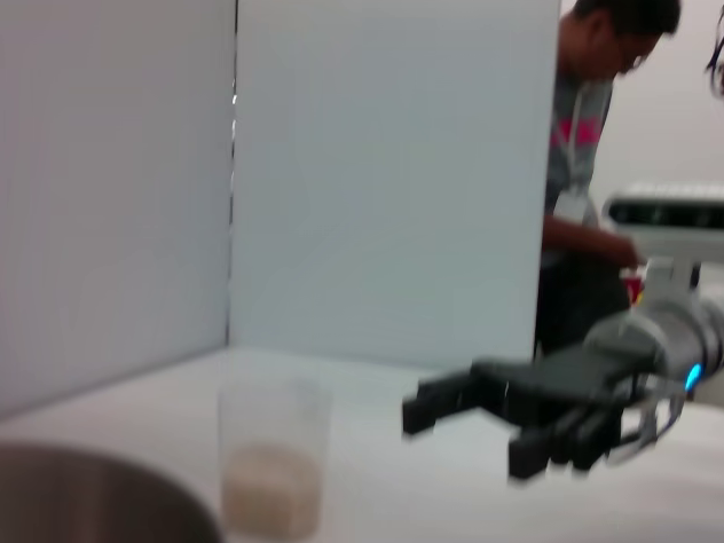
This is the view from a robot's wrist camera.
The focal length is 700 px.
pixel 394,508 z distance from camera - 42.7 cm.
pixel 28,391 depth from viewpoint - 61.8 cm.
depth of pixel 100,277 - 69.4 cm.
